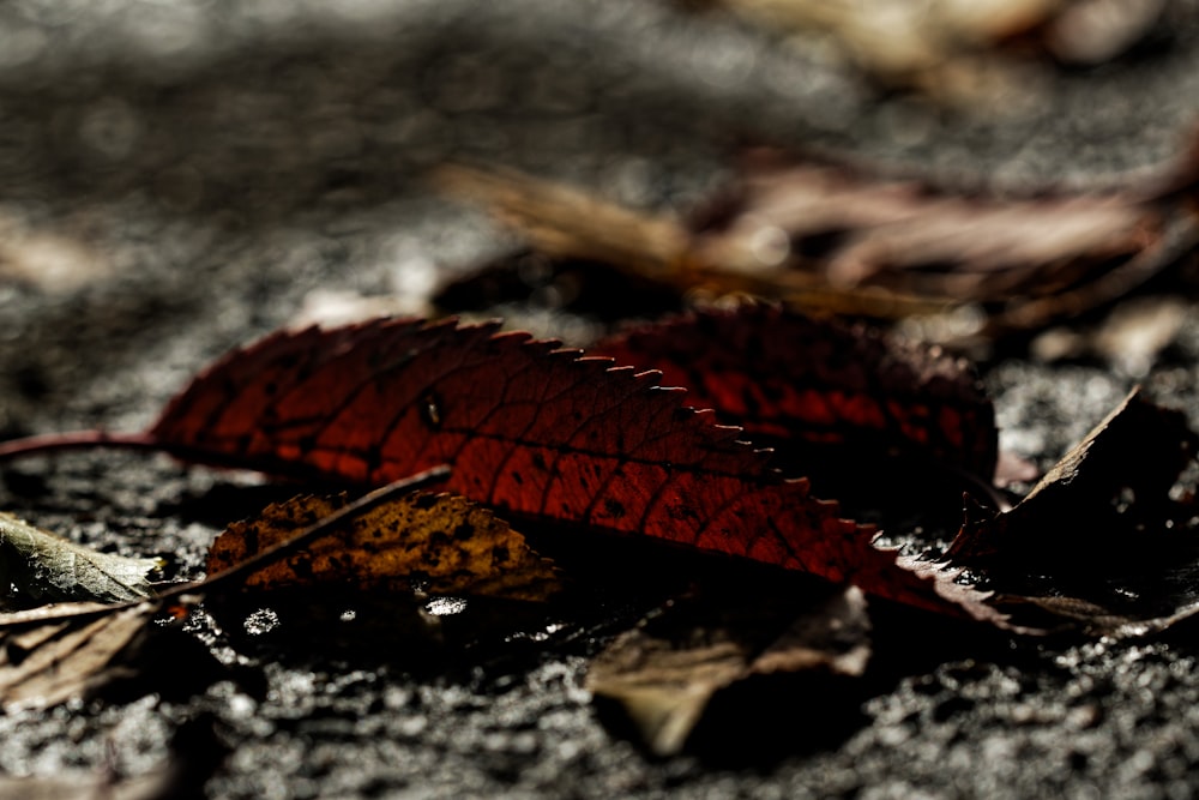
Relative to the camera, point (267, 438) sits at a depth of 8.7 inches.
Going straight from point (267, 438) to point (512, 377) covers 1.3 inches.
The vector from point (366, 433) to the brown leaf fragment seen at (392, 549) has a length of 0.8 inches.
